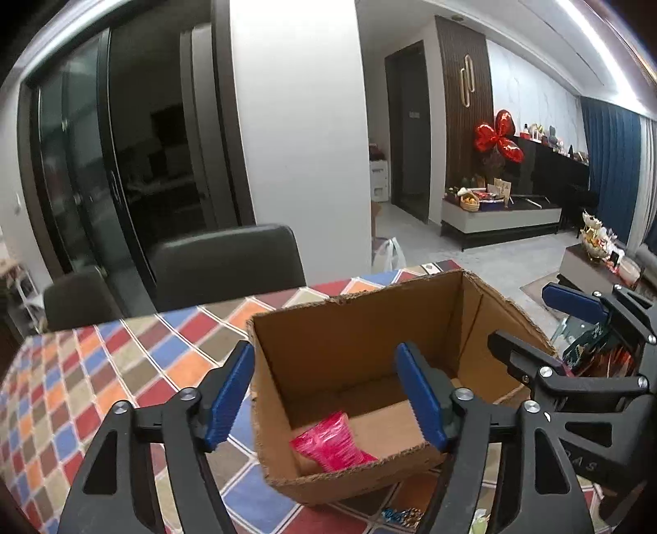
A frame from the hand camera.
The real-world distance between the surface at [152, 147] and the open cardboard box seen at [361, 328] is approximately 122.7 inches.
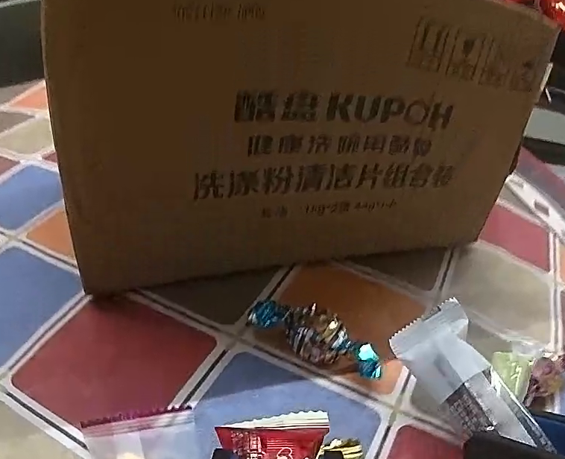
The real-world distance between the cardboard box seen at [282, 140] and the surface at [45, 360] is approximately 5.3 inches.
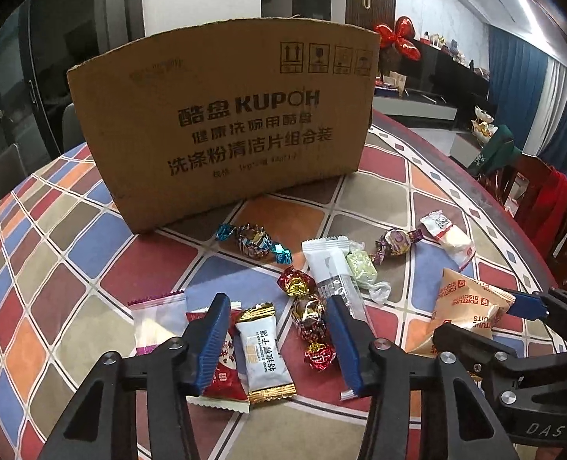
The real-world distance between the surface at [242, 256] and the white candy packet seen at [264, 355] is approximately 3.0 inches.
